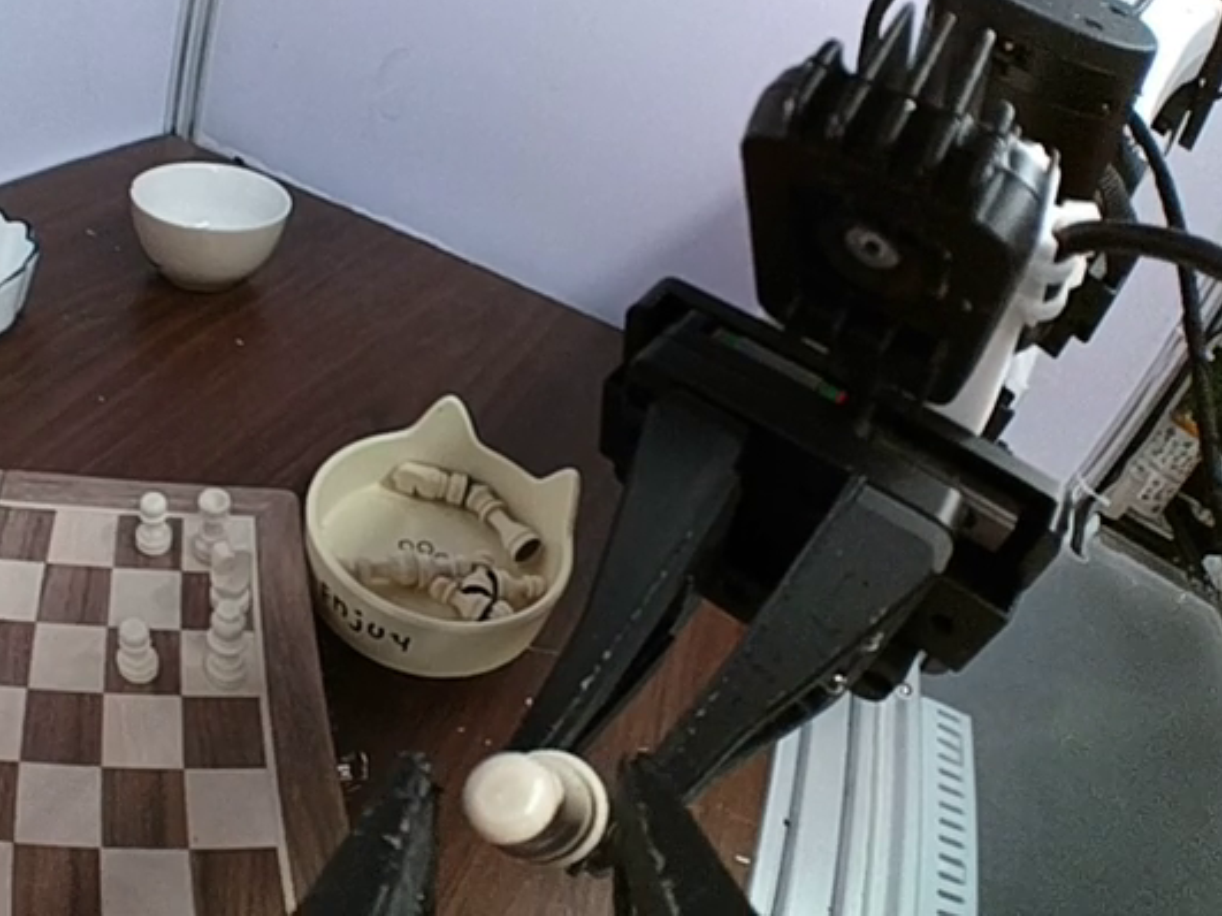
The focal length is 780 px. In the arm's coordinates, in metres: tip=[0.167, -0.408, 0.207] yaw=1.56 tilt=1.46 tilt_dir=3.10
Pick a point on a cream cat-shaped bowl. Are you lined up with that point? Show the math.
Cream cat-shaped bowl: pixel (367, 622)
Spot straight below the gripper: (529, 788)
Gap right in the image ≈ -0.023 m
Gap up in the image ≈ 0.162 m
Image right, in the arm's axes = (cos(yaw), sin(yaw)) = (cos(1.56), sin(1.56)) = (0.011, 1.000)
Image up, in the arm's axes = (-sin(yaw), cos(yaw)) = (-1.000, 0.011)
Move = gap right × image right + gap up × image up = -0.023 × (0.011, 1.000) + 0.162 × (-1.000, 0.011) = (-0.162, -0.021) m
Target = tip + move = (0.167, -0.408) + (-0.162, -0.021) = (0.005, -0.429) m
Distance to move = √((-0.162)² + (-0.021)²) = 0.163 m
Lined up (within 0.02 m)? 0.163 ≥ 0.02, so no
